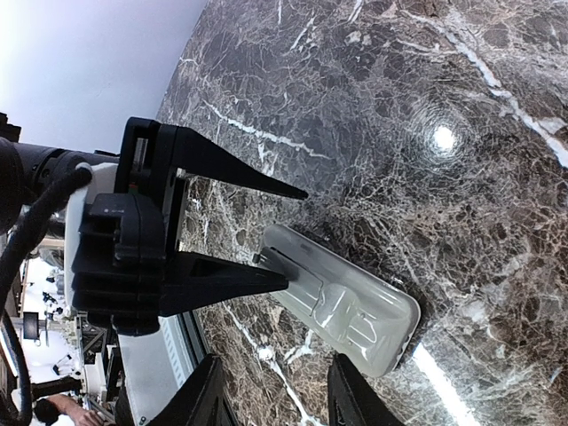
Query: What's the depth to the spot at pixel (398, 58) in cm?
Result: Estimated at 16.9 centimetres.
Query: Guess how far the spot at pixel (477, 126) is from the lens. Measure in cm.
Result: Close to 12.8 centimetres.
Query: At what distance from the camera does the spot at pixel (463, 318) appear in cm?
Result: About 12.3 centimetres.
Query: At what distance from the camera does the spot at pixel (76, 75) appear in cm?
Result: Approximately 53.6 centimetres.
Query: Guess how far the spot at pixel (24, 164) is from the lens. Measure in cm.
Result: Estimated at 13.5 centimetres.
Query: Depth to the spot at pixel (532, 217), please. Measure in cm.
Result: The depth is 10.3 centimetres.
Query: Depth to the spot at pixel (211, 157), please. Measure in cm.
Result: I'd say 14.3 centimetres.
